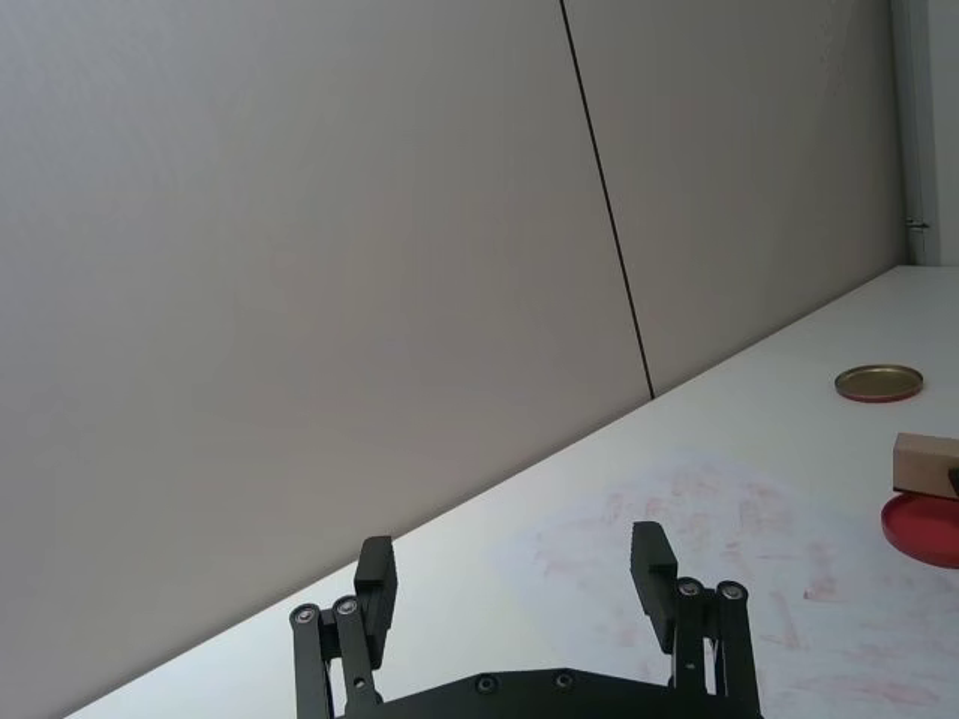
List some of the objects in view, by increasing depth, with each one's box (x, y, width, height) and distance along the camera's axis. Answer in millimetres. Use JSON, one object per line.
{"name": "red plastic lid", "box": [881, 493, 78, 75], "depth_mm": 344}
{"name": "gold metal jar lid", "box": [835, 364, 88, 39], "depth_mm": 517}

